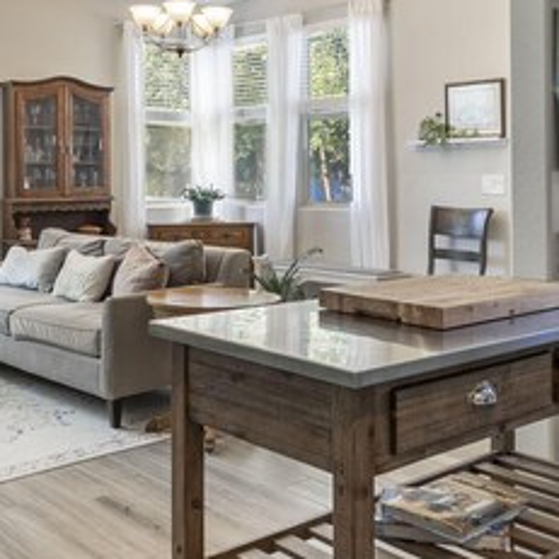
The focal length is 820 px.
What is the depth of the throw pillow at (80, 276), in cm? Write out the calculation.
Opposite edges: (56, 276), (113, 276)
Physical size ≈ 32.3 cm
Apparent size = 113 - 56 = 57 px
Depth = focal length * physical size / apparent size = 820 * 32.3 / 57 = 464.7 cm
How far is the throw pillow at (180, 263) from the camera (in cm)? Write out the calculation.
Opposite edges: (147, 246), (203, 246)
Physical size ≈ 30.8 cm
Apparent size = 203 - 147 = 56 px
Depth = focal length * physical size / apparent size = 820 * 30.8 / 56 = 451.0 cm
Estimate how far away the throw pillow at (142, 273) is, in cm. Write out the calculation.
Opposite edges: (111, 281), (167, 281)
Physical size ≈ 29.4 cm
Apparent size = 167 - 111 = 56 px
Depth = focal length * physical size / apparent size = 820 * 29.4 / 56 = 430.5 cm
